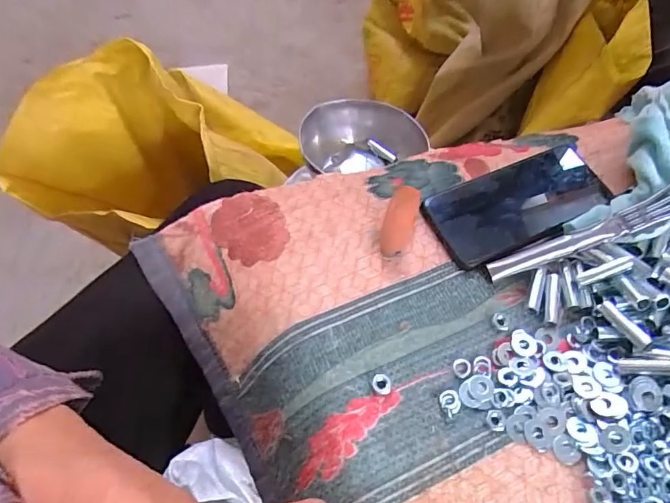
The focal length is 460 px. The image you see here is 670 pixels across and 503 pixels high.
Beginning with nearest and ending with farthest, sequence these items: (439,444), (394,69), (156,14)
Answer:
(439,444), (394,69), (156,14)

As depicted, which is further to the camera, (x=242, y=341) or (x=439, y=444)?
(x=242, y=341)

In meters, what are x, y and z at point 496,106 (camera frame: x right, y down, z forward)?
(0.305, -0.271, 0.852)

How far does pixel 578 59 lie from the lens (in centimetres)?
67.7

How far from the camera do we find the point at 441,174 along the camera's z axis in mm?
434

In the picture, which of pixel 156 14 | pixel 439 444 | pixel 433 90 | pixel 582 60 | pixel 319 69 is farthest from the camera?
pixel 156 14

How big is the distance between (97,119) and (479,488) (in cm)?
65.0

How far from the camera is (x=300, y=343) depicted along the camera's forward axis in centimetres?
33.9

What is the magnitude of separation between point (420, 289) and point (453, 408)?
0.095 meters

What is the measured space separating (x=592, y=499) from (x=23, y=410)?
33.8 cm

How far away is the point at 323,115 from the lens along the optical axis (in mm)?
545

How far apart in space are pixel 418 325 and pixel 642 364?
0.161 metres

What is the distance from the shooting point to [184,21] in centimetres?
137.6

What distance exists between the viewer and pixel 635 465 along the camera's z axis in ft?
0.892

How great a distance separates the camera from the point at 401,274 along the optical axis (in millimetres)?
369

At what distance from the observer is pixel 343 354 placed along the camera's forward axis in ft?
1.095

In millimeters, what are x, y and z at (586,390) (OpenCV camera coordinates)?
(179, 99, 307)

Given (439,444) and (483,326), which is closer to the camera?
(439,444)

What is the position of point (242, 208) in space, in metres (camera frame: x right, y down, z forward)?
(-0.080, -0.037, 0.426)

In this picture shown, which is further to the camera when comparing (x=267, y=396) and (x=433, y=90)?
(x=433, y=90)

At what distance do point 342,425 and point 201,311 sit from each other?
0.159m

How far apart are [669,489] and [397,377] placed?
0.603ft

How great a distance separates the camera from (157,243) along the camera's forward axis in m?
0.425
